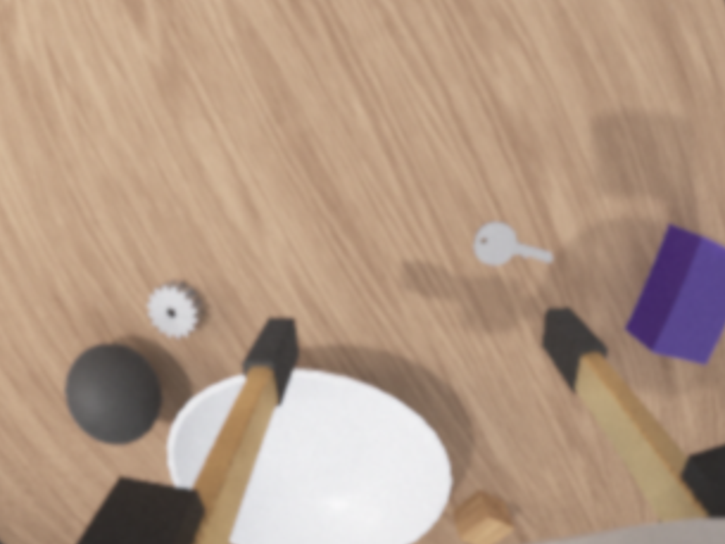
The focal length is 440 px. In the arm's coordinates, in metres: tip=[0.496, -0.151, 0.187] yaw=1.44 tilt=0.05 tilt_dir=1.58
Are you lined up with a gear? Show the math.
Gear: pixel (169, 314)
Going straight down, the gripper lands at: (397, 245)
Gap right in the picture ≈ -0.141 m
Gap up in the picture ≈ -0.036 m
Picture right, in the arm's axes = (cos(yaw), sin(yaw)) = (cos(1.44), sin(1.44)) = (0.130, 0.991)
Picture up, in the arm's axes = (-sin(yaw), cos(yaw)) = (-0.991, 0.130)
Move = gap right * picture right + gap up * picture up = -0.141 * (0.130, 0.991) + (-0.036) * (-0.991, 0.130) = (0.017, -0.144) m
New position = tip + move = (0.496, -0.151) + (0.017, -0.144) = (0.513, -0.295) m
Length of the move = sqrt(0.017^2 + (-0.144)^2) = 0.145 m
Lined up (within 0.02 m)? 0.145 >= 0.02, so no
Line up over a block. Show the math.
Block: pixel (688, 295)
Going straight down, the gripper lands at: (397, 245)
Gap right in the picture ≈ 0.183 m
Gap up in the picture ≈ -0.030 m
Picture right, in the arm's axes = (cos(yaw), sin(yaw)) = (cos(1.44), sin(1.44)) = (0.130, 0.991)
Picture up, in the arm's axes = (-sin(yaw), cos(yaw)) = (-0.991, 0.130)
Move = gap right * picture right + gap up * picture up = 0.183 * (0.130, 0.991) + (-0.030) * (-0.991, 0.130) = (0.054, 0.177) m
New position = tip + move = (0.496, -0.151) + (0.054, 0.177) = (0.550, 0.026) m
Length of the move = sqrt(0.054^2 + 0.177^2) = 0.185 m
Lined up to begin with (within 0.02 m)? 0.185 >= 0.02, so no
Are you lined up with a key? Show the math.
Key: pixel (502, 245)
Going straight down, the gripper lands at: (397, 245)
Gap right in the picture ≈ 0.062 m
Gap up in the picture ≈ -0.001 m
Picture right, in the arm's axes = (cos(yaw), sin(yaw)) = (cos(1.44), sin(1.44)) = (0.130, 0.991)
Picture up, in the arm's axes = (-sin(yaw), cos(yaw)) = (-0.991, 0.130)
Move = gap right * picture right + gap up * picture up = 0.062 * (0.130, 0.991) + (-0.001) * (-0.991, 0.130) = (0.009, 0.061) m
New position = tip + move = (0.496, -0.151) + (0.009, 0.061) = (0.505, -0.090) m
Length of the move = sqrt(0.009^2 + 0.061^2) = 0.062 m
Lined up (within 0.02 m)? 0.062 >= 0.02, so no
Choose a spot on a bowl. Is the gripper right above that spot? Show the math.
Bowl: pixel (324, 471)
Going straight down, the gripper lands at: (397, 245)
Gap right in the picture ≈ -0.057 m
Gap up in the picture ≈ -0.167 m
Picture right, in the arm's axes = (cos(yaw), sin(yaw)) = (cos(1.44), sin(1.44)) = (0.130, 0.991)
Picture up, in the arm's axes = (-sin(yaw), cos(yaw)) = (-0.991, 0.130)
Move = gap right * picture right + gap up * picture up = -0.057 * (0.130, 0.991) + (-0.167) * (-0.991, 0.130) = (0.158, -0.078) m
New position = tip + move = (0.496, -0.151) + (0.158, -0.078) = (0.654, -0.229) m
Length of the move = sqrt(0.158^2 + (-0.078)^2) = 0.176 m
Lined up (within 0.02 m)? 0.176 >= 0.02, so no
